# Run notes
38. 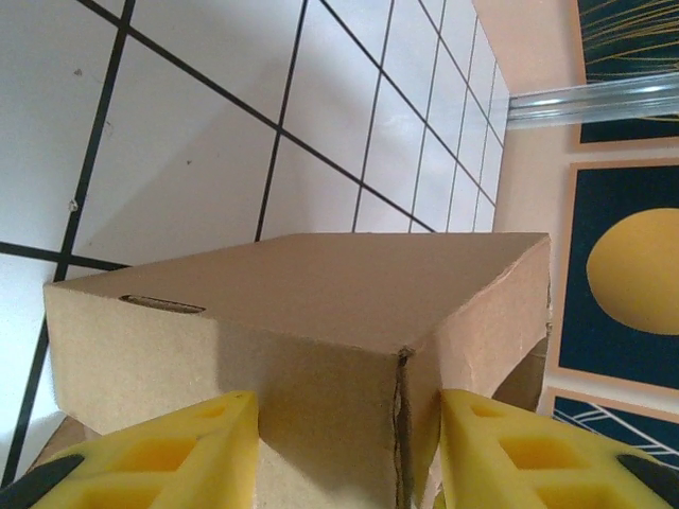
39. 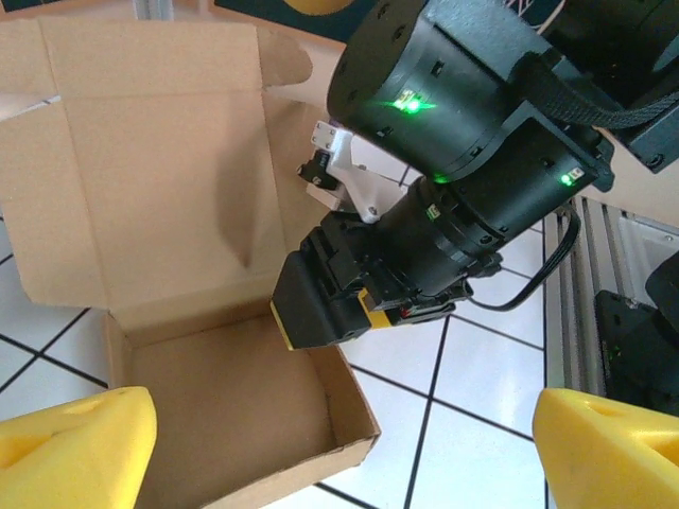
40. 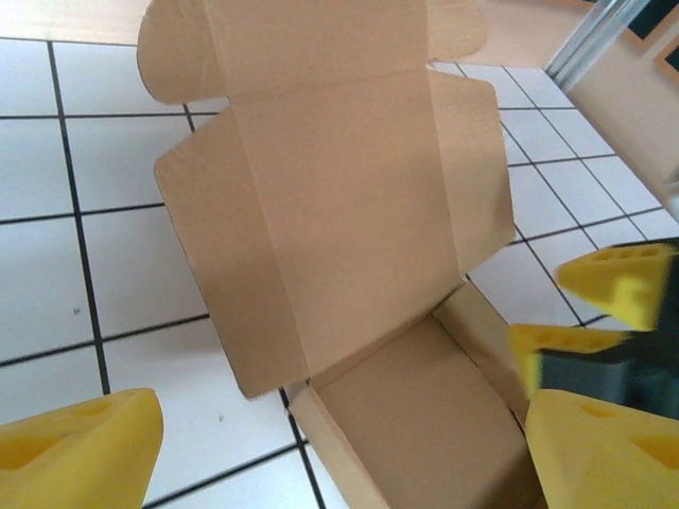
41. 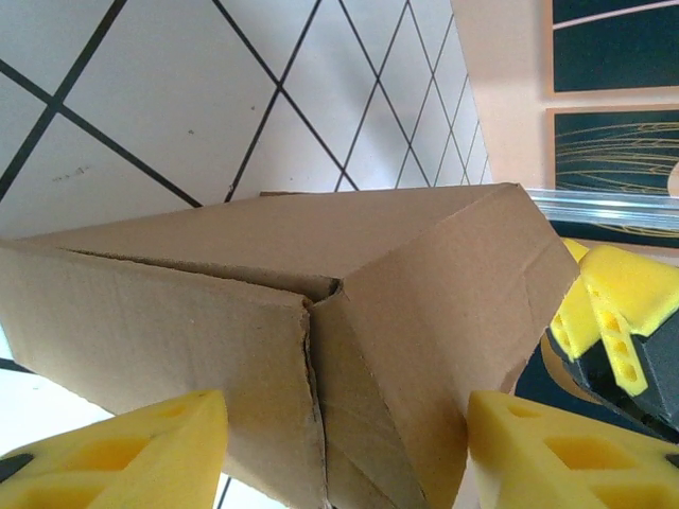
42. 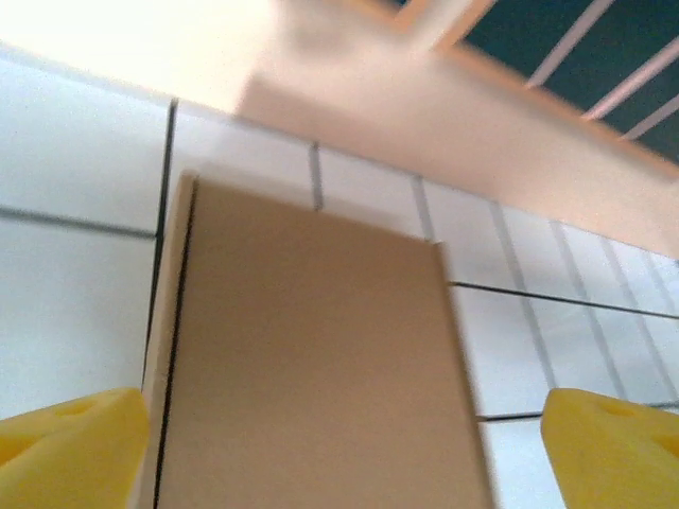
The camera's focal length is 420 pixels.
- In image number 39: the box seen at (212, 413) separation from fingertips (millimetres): 254
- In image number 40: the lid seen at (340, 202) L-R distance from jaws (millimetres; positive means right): -1
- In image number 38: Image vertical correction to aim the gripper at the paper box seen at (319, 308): up
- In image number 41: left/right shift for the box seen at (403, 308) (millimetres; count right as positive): +12
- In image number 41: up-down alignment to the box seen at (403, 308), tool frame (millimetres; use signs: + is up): +23
